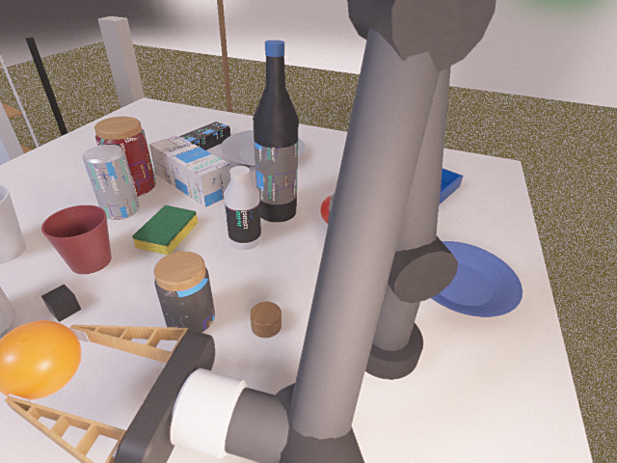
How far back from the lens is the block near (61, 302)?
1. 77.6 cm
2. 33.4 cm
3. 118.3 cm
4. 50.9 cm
4. 50.9 cm
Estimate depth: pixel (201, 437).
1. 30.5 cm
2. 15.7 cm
1. 30.5 cm
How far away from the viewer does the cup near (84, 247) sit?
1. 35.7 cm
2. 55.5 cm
2. 55.5 cm
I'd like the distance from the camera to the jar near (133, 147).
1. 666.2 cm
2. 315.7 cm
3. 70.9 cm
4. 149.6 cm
3. 70.9 cm
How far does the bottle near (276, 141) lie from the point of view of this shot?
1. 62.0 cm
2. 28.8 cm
1. 62.0 cm
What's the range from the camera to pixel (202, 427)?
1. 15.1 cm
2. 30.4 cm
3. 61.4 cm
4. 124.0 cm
2. 30.4 cm
